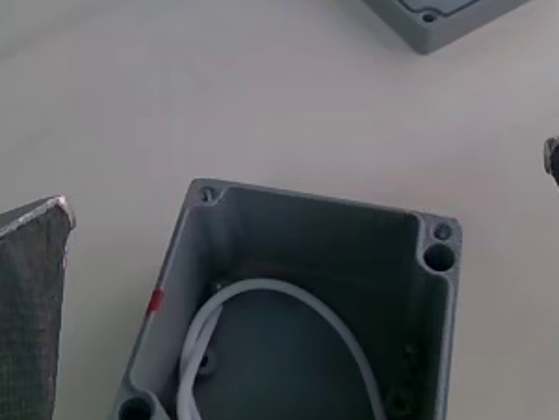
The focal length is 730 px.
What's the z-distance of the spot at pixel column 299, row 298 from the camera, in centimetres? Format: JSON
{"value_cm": 21.3}
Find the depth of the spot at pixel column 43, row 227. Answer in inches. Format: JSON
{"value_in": 3.8}
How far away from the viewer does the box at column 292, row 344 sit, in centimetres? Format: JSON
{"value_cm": 21.3}
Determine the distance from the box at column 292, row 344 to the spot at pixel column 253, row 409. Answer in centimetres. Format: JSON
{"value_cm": 2.1}
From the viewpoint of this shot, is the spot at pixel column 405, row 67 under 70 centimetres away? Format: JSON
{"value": true}
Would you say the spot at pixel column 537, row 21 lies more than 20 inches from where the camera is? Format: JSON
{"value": false}
